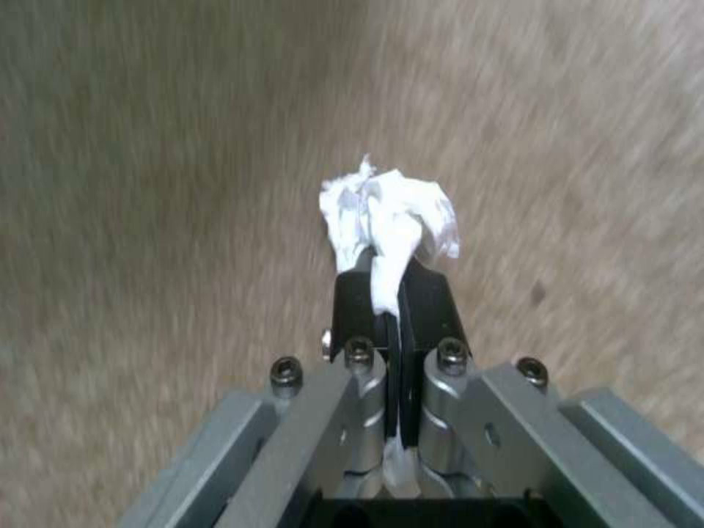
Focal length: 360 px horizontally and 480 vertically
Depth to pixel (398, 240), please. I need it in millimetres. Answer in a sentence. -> Pixel (398, 240) has a depth from the camera of 129 millimetres.
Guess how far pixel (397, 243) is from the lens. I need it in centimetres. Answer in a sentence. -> Pixel (397, 243) lies at roughly 12.8 centimetres from the camera.
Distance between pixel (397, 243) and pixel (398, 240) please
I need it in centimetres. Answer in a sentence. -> Taking depth into account, pixel (397, 243) and pixel (398, 240) are 0.1 centimetres apart.
